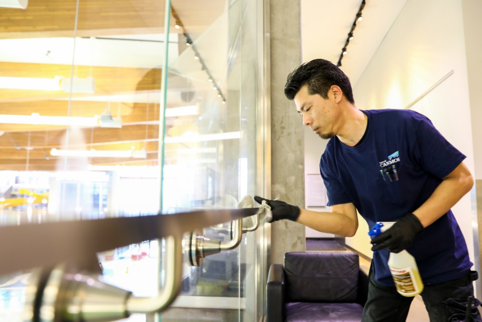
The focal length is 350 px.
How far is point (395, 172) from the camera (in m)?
1.380
